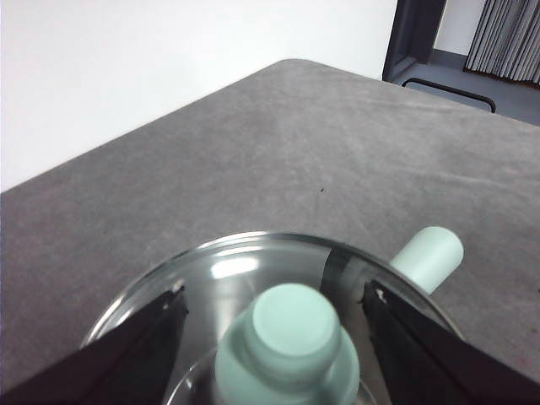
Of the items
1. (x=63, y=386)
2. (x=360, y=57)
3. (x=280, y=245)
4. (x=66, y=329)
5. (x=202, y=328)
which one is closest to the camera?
(x=63, y=386)

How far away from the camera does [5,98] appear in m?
0.407

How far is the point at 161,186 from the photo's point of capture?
46.1 centimetres

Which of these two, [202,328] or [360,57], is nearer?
[202,328]

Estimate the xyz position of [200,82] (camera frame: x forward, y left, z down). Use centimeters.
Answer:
(63.1, 12.5, -19.8)

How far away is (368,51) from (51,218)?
3.431 ft

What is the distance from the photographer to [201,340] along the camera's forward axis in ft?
0.584

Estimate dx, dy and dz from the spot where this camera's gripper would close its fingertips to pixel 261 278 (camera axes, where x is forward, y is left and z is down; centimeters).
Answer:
(7.5, 0.9, 0.9)

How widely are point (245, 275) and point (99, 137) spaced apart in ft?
1.342

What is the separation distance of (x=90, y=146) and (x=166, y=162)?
0.346 feet

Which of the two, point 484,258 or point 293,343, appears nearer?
point 293,343

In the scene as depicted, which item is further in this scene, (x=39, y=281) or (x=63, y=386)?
(x=39, y=281)

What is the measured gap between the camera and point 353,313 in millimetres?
190

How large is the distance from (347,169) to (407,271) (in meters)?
0.295

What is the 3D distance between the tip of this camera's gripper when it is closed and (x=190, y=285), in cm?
7.5

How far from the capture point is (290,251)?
0.667ft

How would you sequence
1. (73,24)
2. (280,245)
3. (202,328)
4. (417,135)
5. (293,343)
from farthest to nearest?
(417,135), (73,24), (280,245), (202,328), (293,343)

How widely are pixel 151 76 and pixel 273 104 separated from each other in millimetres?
199

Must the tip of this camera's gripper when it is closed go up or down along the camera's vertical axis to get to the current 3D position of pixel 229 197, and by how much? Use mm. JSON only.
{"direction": "up", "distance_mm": 37}

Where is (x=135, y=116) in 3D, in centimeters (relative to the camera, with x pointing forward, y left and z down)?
(55.2, 20.2, -12.4)

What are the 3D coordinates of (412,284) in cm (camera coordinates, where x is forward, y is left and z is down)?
(18.5, -6.5, 3.9)

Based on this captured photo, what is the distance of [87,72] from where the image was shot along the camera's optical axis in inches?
18.44

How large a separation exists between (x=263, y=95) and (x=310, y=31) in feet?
0.935

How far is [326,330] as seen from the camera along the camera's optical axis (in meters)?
0.122

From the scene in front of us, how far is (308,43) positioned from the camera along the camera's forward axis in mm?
866

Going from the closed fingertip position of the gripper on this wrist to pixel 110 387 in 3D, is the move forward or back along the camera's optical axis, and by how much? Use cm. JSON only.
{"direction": "back", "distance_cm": 4.5}

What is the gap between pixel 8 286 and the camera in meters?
0.343
